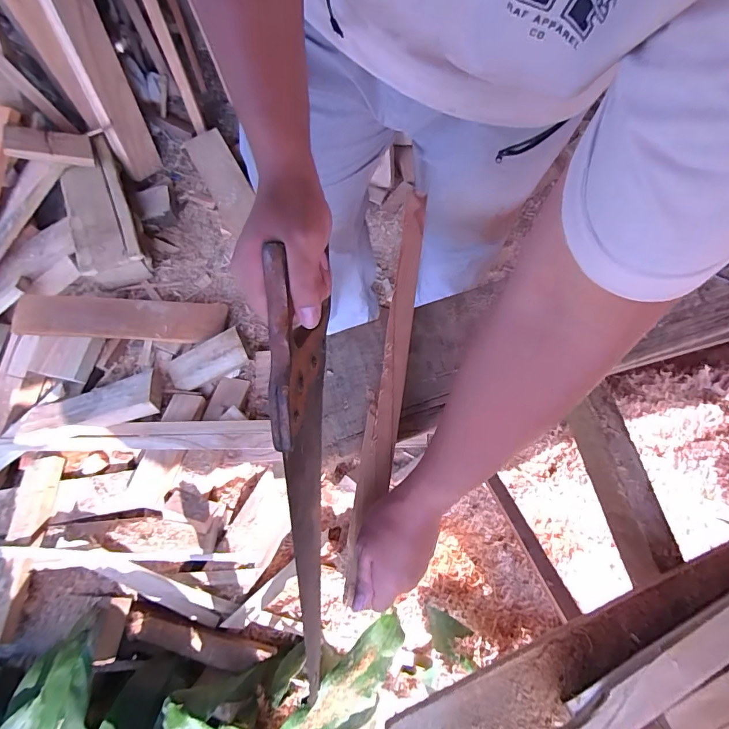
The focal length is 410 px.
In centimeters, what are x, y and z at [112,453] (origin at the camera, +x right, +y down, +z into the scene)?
(-67.2, 23.8, 110.7)

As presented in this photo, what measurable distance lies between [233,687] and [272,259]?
81.3cm

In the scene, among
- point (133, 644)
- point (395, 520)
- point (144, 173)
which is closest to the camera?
point (395, 520)

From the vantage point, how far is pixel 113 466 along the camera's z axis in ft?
3.566

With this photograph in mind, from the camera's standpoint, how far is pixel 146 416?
1103 millimetres

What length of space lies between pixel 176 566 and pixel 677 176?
1.080m

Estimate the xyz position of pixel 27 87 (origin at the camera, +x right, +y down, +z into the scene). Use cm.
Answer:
(-103.8, -85.3, 127.6)

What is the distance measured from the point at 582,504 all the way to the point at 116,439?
117.5 cm

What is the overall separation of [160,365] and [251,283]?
37.89 inches

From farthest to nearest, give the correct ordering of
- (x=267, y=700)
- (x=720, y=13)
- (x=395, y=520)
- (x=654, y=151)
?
(x=267, y=700), (x=395, y=520), (x=654, y=151), (x=720, y=13)

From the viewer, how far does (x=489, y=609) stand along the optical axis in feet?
2.818

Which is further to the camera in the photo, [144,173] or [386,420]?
[144,173]

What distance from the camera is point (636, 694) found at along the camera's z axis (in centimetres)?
38.3

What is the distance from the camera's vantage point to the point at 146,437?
3.526ft

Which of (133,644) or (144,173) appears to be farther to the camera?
(144,173)

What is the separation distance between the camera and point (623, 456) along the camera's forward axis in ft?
1.636

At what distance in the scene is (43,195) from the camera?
1264mm

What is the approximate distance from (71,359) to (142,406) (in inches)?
12.12

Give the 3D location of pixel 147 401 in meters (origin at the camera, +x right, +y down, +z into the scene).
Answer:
(-0.549, 0.094, 1.050)

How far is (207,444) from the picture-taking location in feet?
3.184

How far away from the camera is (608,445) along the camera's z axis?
50.9 cm

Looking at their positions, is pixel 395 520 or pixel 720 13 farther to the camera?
pixel 395 520

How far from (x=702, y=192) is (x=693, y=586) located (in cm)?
45.1
